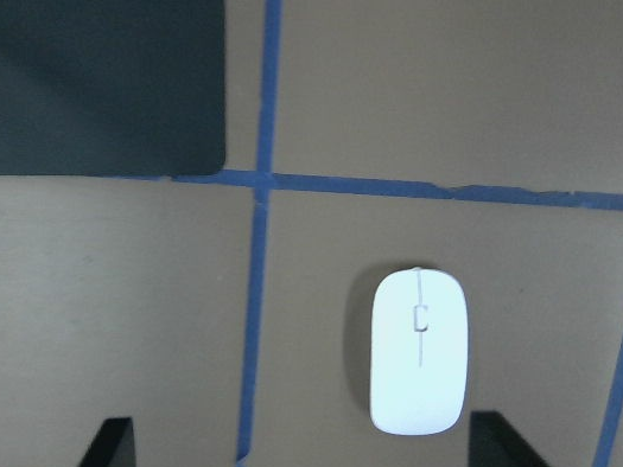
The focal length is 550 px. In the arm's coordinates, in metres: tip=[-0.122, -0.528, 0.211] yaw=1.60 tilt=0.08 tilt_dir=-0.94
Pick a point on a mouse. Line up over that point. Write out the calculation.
Mouse: at (419, 317)
Spot straight below the gripper: (298, 268)
Offset right in the picture ~ 0.074 m
Offset up in the picture ~ -0.028 m
Picture right, in the arm's axes = (cos(yaw), sin(yaw)) = (cos(1.60), sin(1.60)) = (-0.029, 1.000)
Picture up, in the arm's axes = (-sin(yaw), cos(yaw)) = (-1.000, -0.029)
Move = offset right * picture right + offset up * picture up = 0.074 * (-0.029, 1.000) + (-0.028) * (-1.000, -0.029) = (0.026, 0.075) m
Target = tip + move = (-0.122, -0.528) + (0.026, 0.075) = (-0.096, -0.453) m
Distance to move = sqrt(0.026**2 + 0.075**2) = 0.079 m
Lined up before the move (within 0.02 m)? 0.079 >= 0.02, so no
